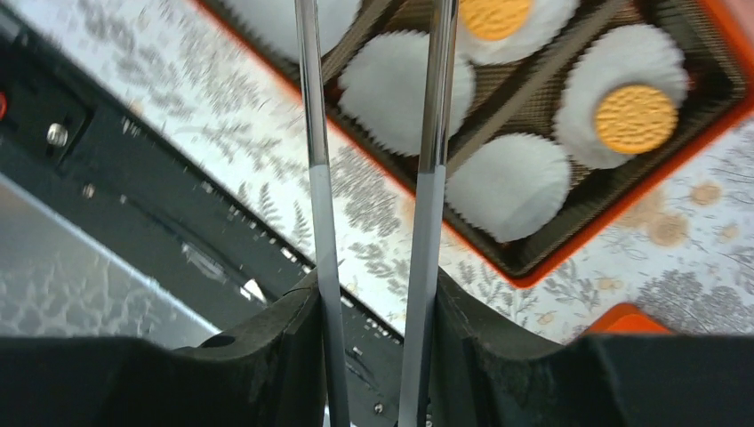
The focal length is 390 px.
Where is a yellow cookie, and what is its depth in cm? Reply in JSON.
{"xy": [637, 113], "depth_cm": 26.5}
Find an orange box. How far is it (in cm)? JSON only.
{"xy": [733, 27], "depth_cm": 21.9}
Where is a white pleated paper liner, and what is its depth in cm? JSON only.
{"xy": [383, 77], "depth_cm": 27.6}
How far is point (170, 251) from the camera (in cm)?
35.5
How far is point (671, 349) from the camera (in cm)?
3.3
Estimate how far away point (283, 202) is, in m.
0.33
